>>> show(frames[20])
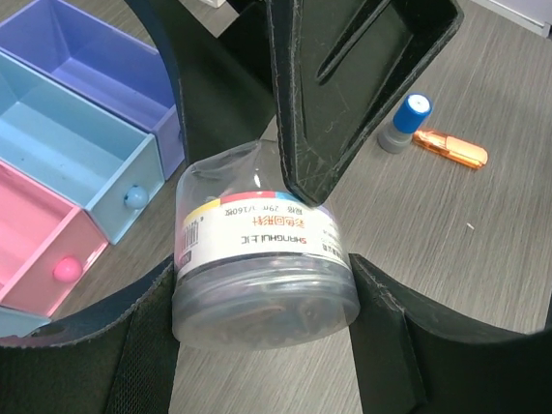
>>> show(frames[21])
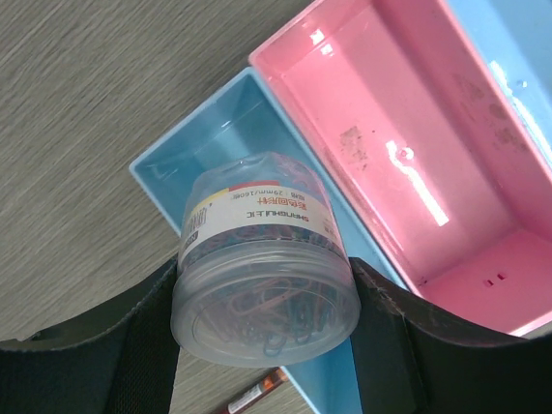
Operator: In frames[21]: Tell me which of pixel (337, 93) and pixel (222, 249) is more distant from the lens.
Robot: pixel (337, 93)
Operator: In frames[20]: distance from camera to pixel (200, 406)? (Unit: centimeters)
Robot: 28.0 centimeters
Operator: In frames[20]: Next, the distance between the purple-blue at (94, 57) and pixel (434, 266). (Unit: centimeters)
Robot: 38.8 centimeters
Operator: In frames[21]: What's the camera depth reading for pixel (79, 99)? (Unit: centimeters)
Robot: 24.6 centimeters
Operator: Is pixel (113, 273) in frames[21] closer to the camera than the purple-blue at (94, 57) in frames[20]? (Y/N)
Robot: Y
